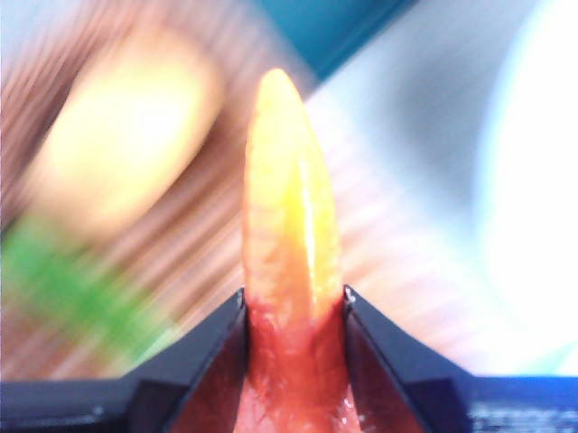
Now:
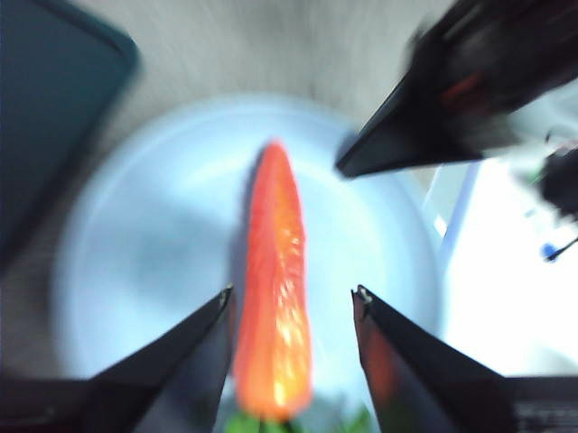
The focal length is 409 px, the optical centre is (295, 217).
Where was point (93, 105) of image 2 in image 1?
out of view
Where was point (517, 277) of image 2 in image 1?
out of view
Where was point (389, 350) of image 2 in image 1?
on the gripper
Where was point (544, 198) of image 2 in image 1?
out of view
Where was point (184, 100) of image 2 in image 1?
out of view
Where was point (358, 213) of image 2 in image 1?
out of view
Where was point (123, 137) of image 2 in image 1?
out of view
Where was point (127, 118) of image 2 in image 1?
out of view
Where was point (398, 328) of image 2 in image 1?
on the gripper
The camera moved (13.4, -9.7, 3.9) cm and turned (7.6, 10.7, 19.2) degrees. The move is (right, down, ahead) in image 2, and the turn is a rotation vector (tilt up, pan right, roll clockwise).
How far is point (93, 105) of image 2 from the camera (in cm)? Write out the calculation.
In image 1: out of view, so can't triangulate
Estimated depth ≈ 28.8 cm
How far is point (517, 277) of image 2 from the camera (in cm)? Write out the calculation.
In image 1: out of view, so can't triangulate
Estimated depth ≈ 34.4 cm
